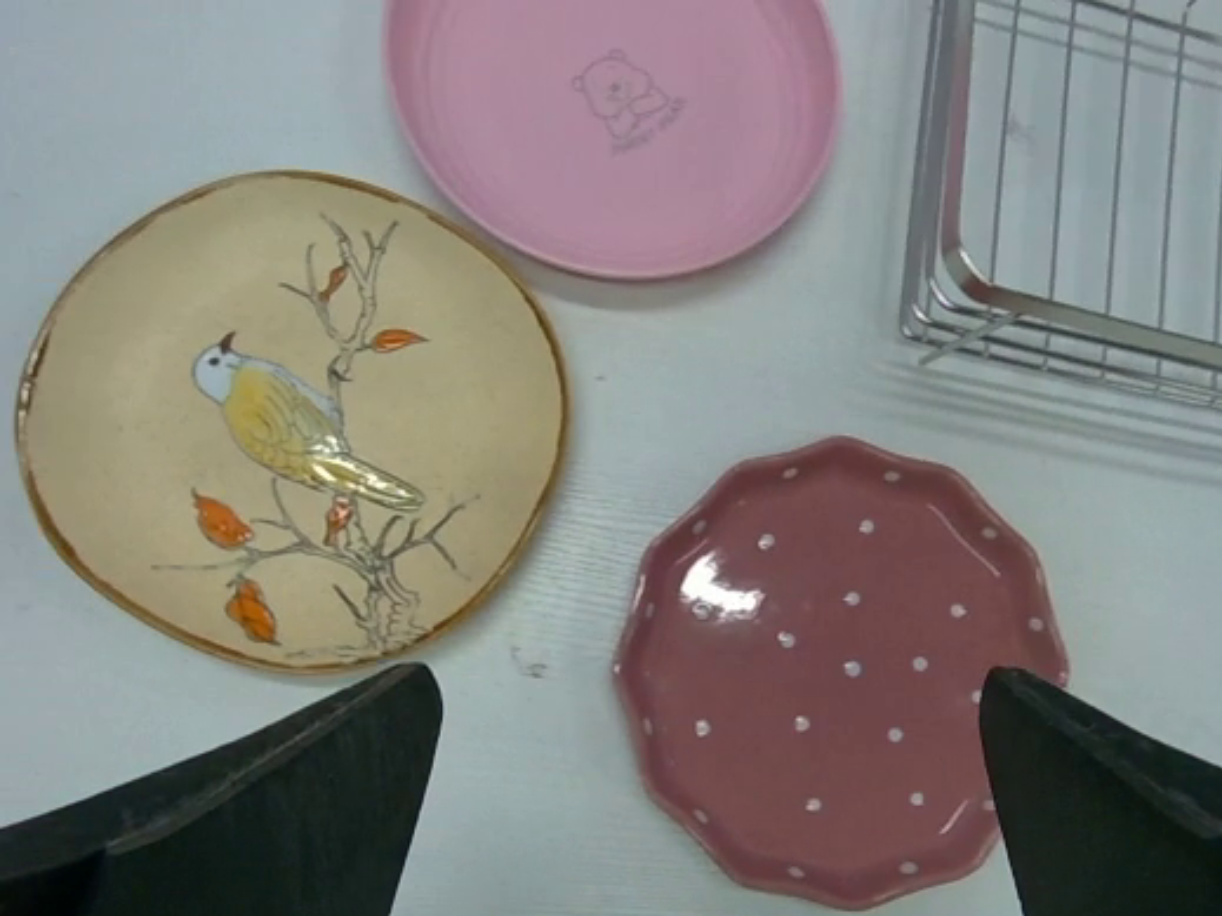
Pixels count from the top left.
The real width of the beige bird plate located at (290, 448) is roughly 19.7cm.
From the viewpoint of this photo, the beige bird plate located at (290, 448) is 36.7cm away.
